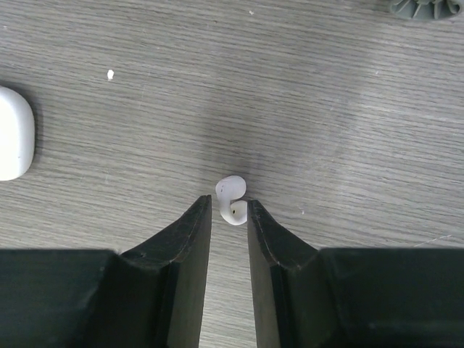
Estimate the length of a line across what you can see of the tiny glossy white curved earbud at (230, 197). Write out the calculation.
True size ≈ 2.6 cm
Edges: (230, 176), (232, 224)
Apparent size = √((232 - 230)² + (224 - 176)²) = 48 px
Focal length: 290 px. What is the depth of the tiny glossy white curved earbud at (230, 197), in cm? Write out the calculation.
Depth = focal length × true size / apparent size = 290 × 2.6 / 48 = 15.7 cm
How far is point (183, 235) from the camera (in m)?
0.09
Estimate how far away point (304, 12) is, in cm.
13.8
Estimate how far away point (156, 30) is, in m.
0.15
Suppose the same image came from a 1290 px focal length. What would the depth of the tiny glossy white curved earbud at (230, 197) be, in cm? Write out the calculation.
Depth = focal length × true size / apparent size = 1290 × 2.6 / 48 = 69.9 cm
